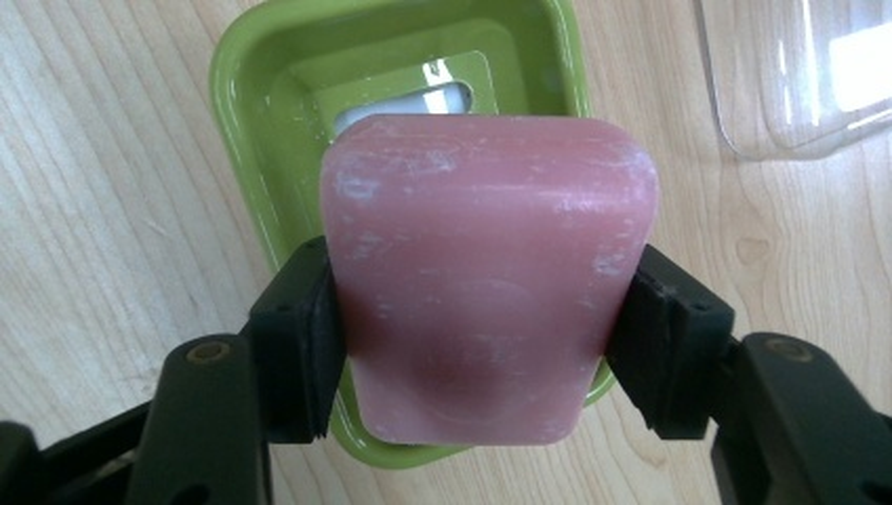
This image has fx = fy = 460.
I'm curious how wide the soap at (x=489, y=274) is.

1.8 inches

How much distance separates the camera from the soap at (x=489, y=274)?

2.7 inches

